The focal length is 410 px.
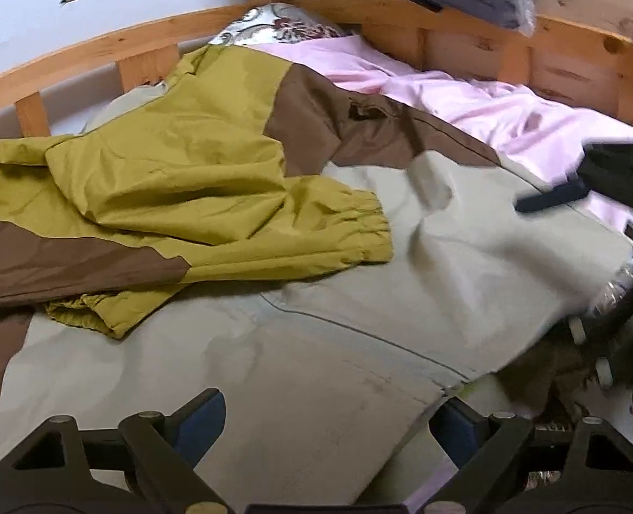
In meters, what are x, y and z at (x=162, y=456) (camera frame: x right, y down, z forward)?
(-0.033, 0.041, 0.073)

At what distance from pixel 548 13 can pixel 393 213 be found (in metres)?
0.418

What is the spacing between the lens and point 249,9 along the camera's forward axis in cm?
69.3

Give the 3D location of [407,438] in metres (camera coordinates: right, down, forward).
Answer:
(0.045, 0.088, 0.182)

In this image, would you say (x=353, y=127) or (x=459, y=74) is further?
(x=459, y=74)

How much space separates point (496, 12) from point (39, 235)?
0.586m

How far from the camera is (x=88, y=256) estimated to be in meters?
0.304

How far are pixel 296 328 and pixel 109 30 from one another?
0.678 m

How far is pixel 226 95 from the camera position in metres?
0.482

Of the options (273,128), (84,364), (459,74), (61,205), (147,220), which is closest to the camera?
(84,364)

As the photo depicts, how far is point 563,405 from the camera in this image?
0.190 metres

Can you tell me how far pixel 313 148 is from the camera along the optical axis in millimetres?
441

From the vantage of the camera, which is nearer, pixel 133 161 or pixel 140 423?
pixel 140 423

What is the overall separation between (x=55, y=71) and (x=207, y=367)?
1.886 feet

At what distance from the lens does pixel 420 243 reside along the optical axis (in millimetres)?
288

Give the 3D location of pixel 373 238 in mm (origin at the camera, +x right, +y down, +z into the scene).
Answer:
(42, -14, 297)

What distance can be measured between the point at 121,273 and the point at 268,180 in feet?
0.465

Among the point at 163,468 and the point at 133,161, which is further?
the point at 133,161

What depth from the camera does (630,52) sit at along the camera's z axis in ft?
1.183

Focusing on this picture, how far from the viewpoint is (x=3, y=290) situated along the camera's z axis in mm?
270

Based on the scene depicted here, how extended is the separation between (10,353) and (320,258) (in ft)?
0.837

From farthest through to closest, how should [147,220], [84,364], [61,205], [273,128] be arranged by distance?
1. [273,128]
2. [61,205]
3. [147,220]
4. [84,364]

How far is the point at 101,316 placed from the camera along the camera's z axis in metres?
0.251
